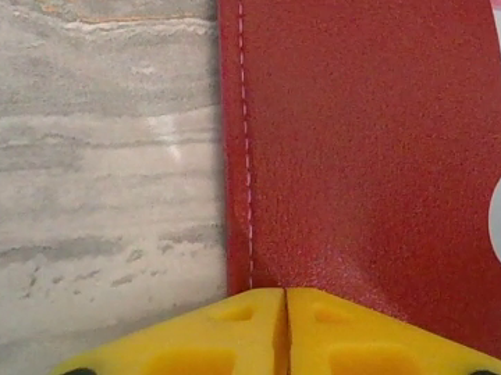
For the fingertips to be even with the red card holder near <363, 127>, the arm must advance 23 mm.
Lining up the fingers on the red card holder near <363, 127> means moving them 16 mm to the right and 25 mm up.
